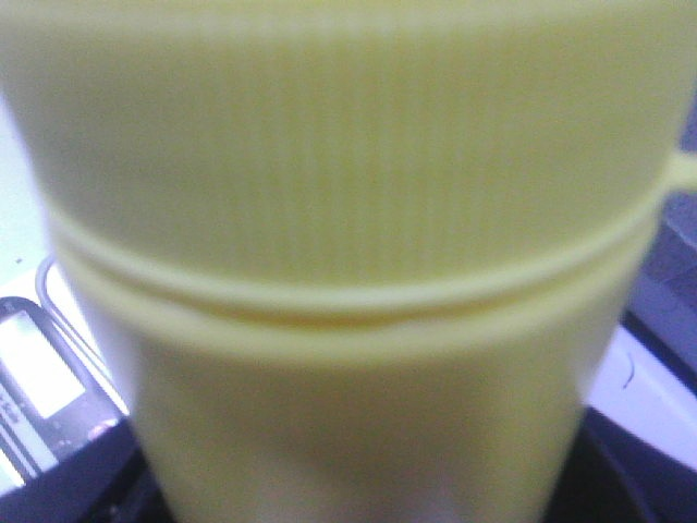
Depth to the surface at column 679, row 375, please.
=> 40 cm
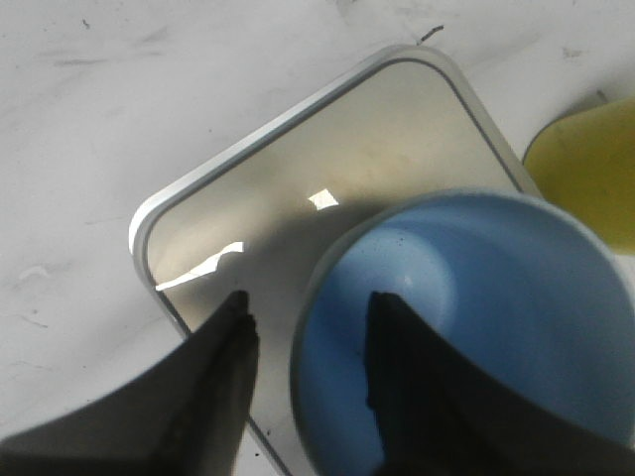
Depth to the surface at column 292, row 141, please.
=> 18 cm
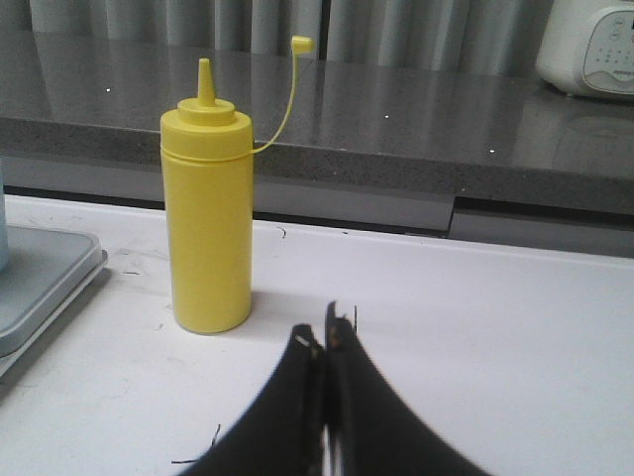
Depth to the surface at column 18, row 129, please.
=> 54 cm
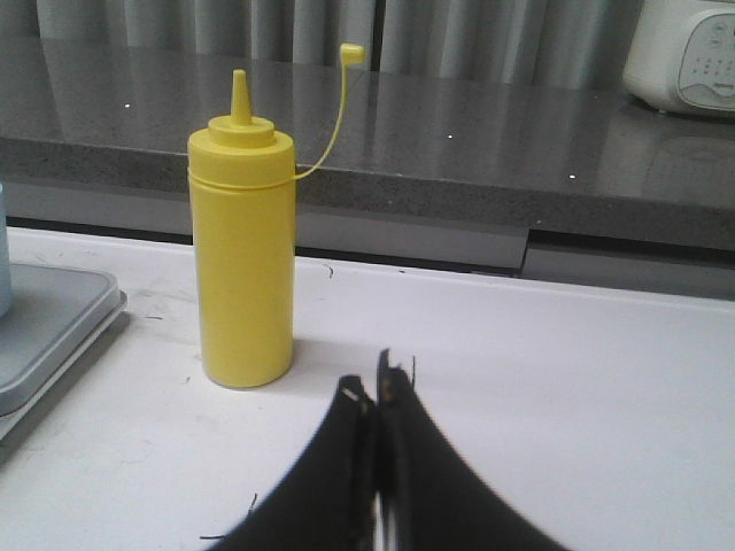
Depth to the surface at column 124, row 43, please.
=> 115 cm
